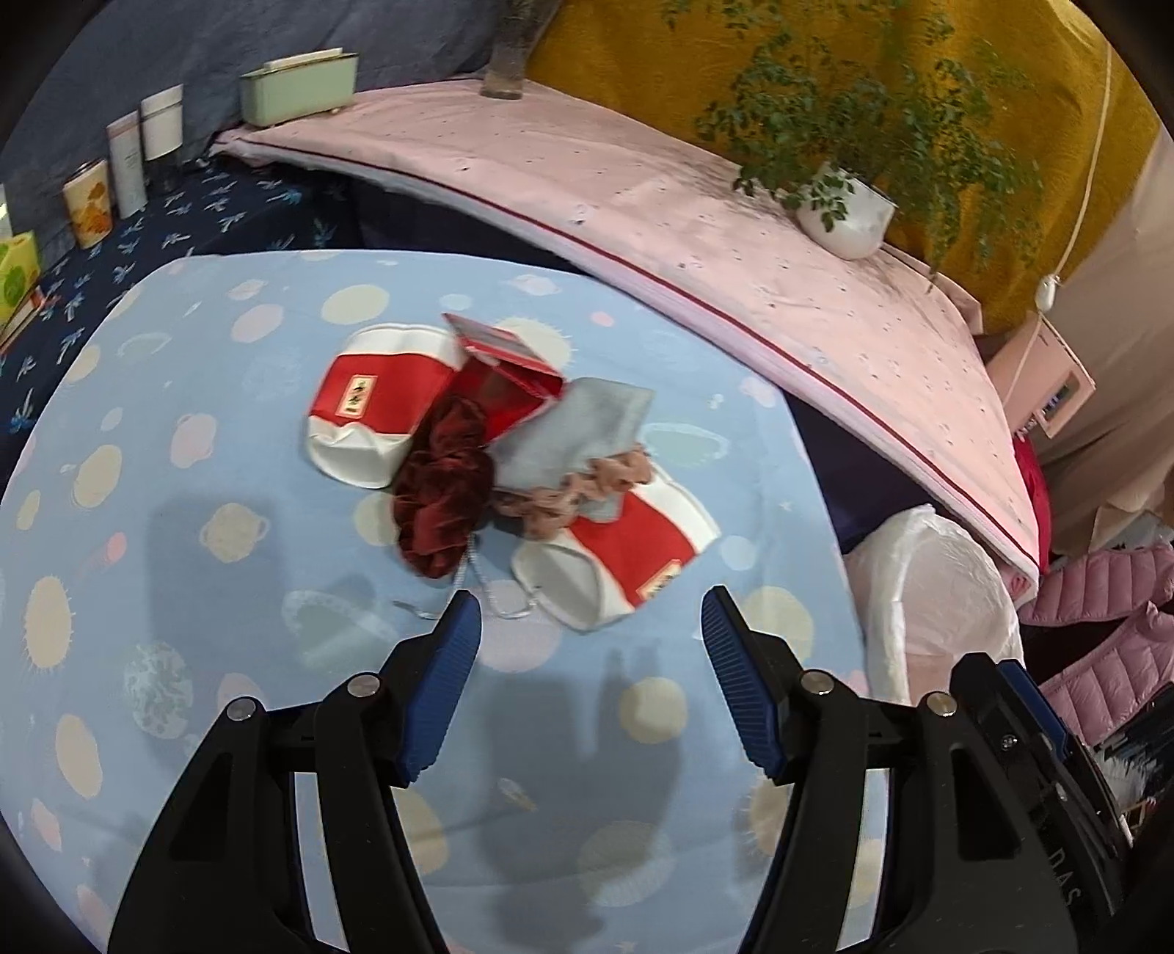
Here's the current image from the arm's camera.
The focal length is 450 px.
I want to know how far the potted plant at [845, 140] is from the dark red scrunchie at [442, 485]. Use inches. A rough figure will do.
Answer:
Just about 31in.
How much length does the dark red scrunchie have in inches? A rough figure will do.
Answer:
It's about 3in long.
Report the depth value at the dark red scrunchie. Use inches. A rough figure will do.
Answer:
Its depth is about 7in.
